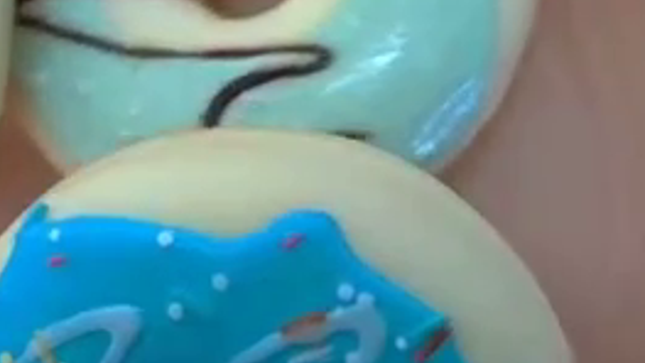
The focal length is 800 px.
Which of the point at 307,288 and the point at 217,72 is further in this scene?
the point at 217,72

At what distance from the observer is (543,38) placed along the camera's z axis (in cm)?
12.3

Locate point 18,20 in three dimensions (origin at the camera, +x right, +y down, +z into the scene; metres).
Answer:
(-0.041, -0.021, 0.114)

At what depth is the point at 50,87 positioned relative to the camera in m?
0.113

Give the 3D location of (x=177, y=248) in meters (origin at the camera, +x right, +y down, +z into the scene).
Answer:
(-0.014, 0.007, 0.078)

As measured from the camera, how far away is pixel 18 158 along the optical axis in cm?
14.1

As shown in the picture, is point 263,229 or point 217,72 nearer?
point 263,229

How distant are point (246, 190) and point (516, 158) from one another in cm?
6.0

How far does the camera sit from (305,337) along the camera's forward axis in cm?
7.8

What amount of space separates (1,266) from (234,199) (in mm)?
26

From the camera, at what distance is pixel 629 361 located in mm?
114

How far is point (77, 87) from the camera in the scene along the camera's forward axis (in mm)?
112

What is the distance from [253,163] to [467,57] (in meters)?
0.037

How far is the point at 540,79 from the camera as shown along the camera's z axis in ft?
0.408

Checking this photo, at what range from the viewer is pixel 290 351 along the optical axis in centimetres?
7.9

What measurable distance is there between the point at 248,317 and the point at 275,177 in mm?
14

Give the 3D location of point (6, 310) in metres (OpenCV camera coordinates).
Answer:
(-0.032, 0.013, 0.083)

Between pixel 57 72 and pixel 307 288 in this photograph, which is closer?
pixel 307 288

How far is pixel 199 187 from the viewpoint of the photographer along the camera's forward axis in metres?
0.080

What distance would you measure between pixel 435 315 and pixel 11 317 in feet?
0.143

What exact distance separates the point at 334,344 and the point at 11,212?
8.6 cm
